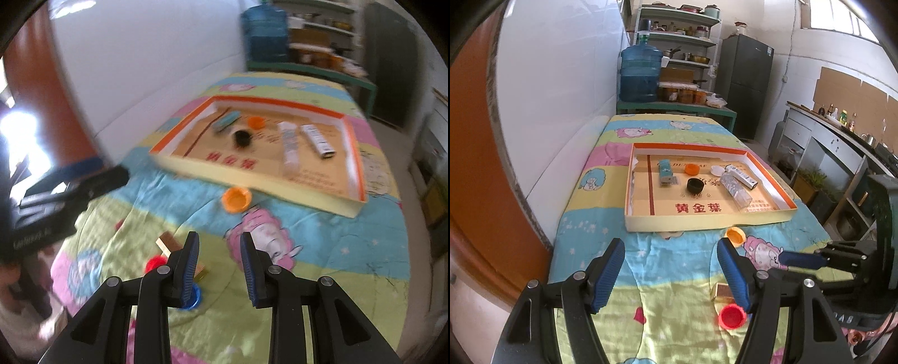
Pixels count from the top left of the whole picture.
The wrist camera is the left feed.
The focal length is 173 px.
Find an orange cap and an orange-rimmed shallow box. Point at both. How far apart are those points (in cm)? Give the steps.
Orange cap: at (236, 198), depth ≈ 20.4 cm
Orange-rimmed shallow box: at (252, 182), depth ≈ 19.8 cm
Offset across the image ≈ 2.6 cm
Depth offset = 20.4 − 19.8 = 0.6 cm
Total distance = √(offset across the image² + depth offset²) = √(2.6² + 0.6²) = 2.7 cm
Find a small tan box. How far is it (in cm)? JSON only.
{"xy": [174, 243], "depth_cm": 16.5}
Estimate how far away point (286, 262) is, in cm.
15.2
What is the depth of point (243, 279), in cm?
14.9
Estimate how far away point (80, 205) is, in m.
0.087
